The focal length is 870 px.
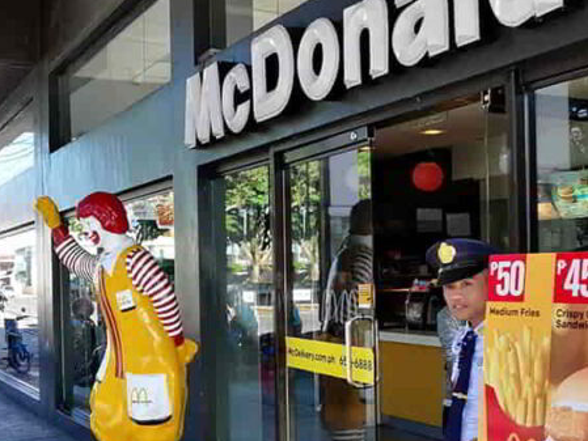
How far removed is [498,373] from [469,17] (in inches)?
53.9

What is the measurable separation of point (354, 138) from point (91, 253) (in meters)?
1.63

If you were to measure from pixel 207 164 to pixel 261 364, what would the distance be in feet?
4.33

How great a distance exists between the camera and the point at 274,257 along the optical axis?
4.92 metres

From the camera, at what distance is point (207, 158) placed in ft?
18.0

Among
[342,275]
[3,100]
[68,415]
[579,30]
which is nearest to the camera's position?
[579,30]

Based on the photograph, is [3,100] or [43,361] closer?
[43,361]

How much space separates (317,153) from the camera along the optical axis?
15.0ft

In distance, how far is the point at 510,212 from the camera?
10.6 feet

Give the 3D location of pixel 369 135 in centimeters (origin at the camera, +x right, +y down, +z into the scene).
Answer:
(36, -40, 414)

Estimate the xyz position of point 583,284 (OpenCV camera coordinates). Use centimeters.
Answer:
(74, 16, 221)

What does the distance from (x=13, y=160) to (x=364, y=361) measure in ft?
27.1

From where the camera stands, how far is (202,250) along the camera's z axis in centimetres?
561

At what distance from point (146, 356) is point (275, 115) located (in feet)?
4.73

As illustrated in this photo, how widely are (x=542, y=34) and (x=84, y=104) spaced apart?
6358 millimetres

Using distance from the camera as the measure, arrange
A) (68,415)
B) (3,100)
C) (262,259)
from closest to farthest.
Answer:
1. (262,259)
2. (68,415)
3. (3,100)

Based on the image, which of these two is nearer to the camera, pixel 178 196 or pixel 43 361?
pixel 178 196

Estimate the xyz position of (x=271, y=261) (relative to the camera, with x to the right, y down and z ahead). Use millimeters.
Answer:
(-129, 236, 5000)

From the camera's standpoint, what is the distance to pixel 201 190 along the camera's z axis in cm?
566

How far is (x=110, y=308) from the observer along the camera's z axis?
463 centimetres

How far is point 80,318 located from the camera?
348 inches

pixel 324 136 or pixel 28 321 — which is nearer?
pixel 324 136

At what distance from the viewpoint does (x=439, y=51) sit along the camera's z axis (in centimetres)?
333
